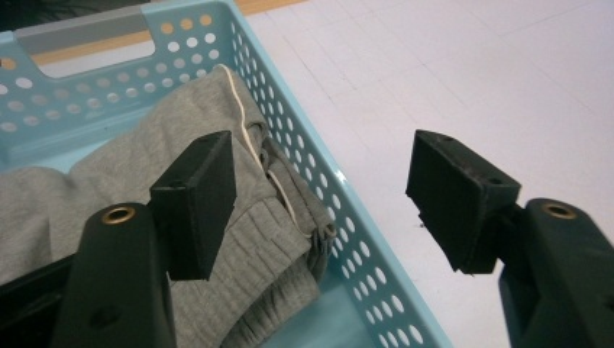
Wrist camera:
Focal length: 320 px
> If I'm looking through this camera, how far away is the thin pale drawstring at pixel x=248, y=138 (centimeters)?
21.5 centimeters
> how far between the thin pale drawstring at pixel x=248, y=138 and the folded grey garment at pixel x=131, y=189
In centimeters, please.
8.3 centimeters
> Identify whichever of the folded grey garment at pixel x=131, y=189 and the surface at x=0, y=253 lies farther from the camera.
the folded grey garment at pixel x=131, y=189
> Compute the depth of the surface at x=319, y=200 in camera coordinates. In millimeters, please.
193 millimeters
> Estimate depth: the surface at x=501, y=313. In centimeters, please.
22.0 centimeters
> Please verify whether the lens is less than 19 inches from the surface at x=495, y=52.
yes
